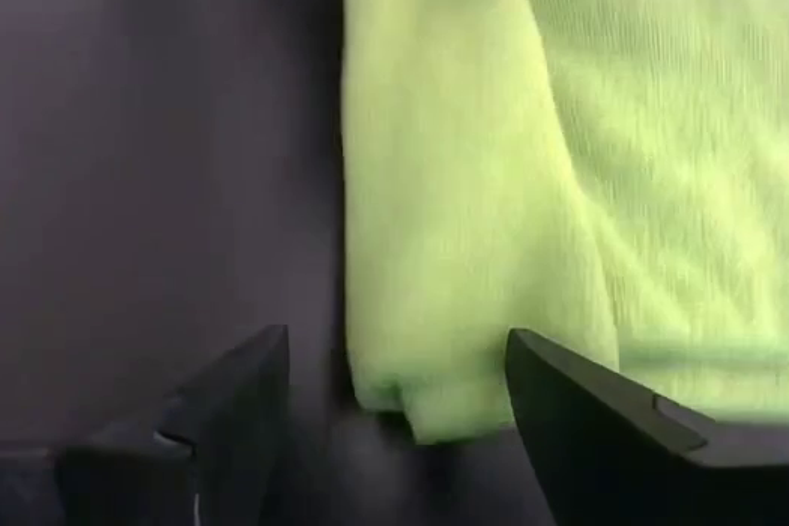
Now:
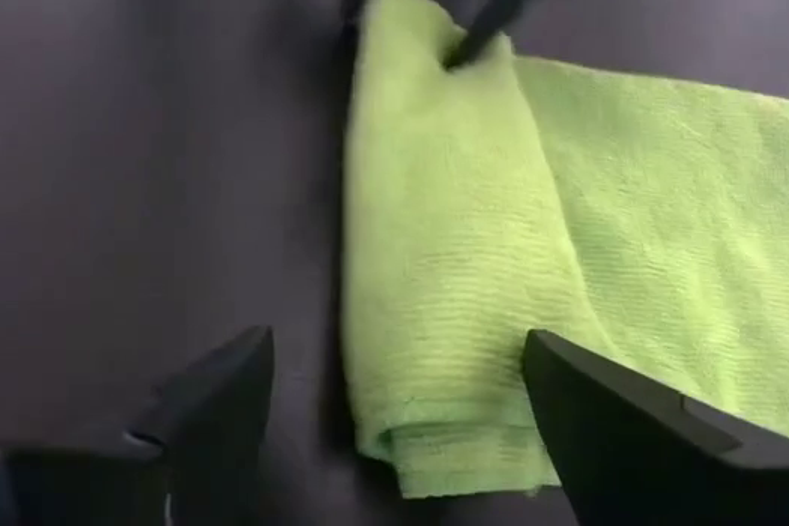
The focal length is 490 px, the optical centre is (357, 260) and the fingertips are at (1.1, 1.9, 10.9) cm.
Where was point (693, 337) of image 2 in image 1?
[726, 258]
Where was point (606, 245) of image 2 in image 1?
[629, 169]
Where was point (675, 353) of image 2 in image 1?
[710, 276]
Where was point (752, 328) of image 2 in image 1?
[786, 243]
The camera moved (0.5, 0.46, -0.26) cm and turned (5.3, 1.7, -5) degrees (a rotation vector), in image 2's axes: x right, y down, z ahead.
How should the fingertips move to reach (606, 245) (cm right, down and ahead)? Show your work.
Same point in image 1: (629, 169)
Lens distortion: too large to triangulate
Depth ≈ 16.1 cm
Right of the camera = (x − centre x) × depth / focal length = (606 − 357) × 16.1 / 490 = 8.2 cm
Down from the camera = (y − centre y) × depth / focal length = (245 − 260) × 16.1 / 490 = -0.5 cm
Offset = (right, down, depth) − fingertips = (8.2, -0.5, 16.1) − (1.1, 1.9, 10.9) = (7.1, -2.4, 5.2) cm
Between the fingers? no
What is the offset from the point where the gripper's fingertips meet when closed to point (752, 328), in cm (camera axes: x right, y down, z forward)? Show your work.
Same point in image 1: (786, 243)
Lens distortion: small
Corrected for the turn = (786, 243) rotated by (-5.3, -1.7, 5) degrees = (761, 324)
Parallax in x = 761 − 752 = 9 px, too small to triangulate
Depth ≈ 16.1 cm
Right of the camera ≈ 13.2 cm
Down from the camera ≈ 2.3 cm
Offset = (right, down, depth) − fingertips = (13.2, 2.3, 16.1) − (1.1, 1.9, 10.9) = (12.1, 0.4, 5.2) cm
Between the fingers? no
